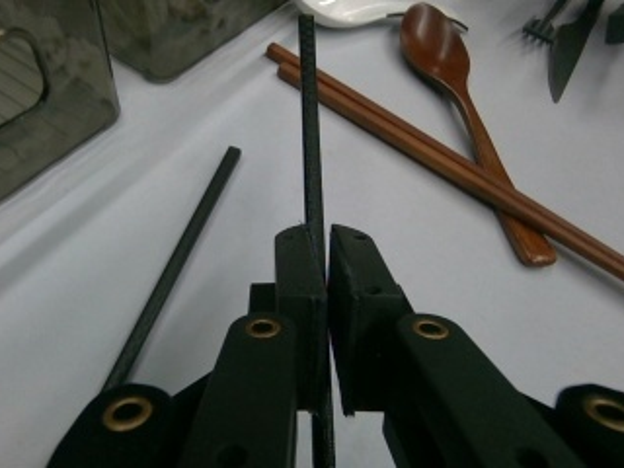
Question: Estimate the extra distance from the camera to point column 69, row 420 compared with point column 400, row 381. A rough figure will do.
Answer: 60 mm.

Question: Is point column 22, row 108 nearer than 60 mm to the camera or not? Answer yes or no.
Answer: No.

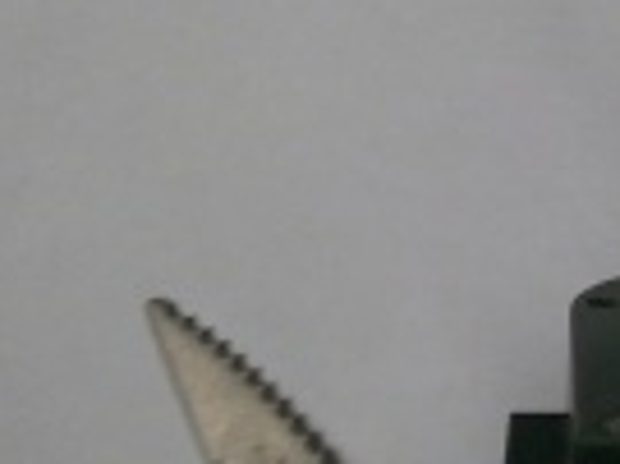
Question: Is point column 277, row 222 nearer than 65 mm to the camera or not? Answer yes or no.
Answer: No.

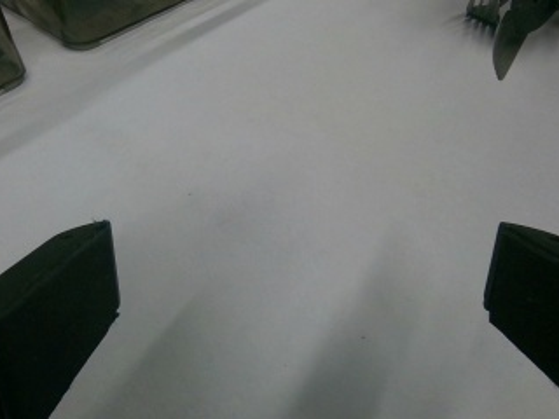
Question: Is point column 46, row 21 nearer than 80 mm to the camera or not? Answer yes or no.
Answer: No.

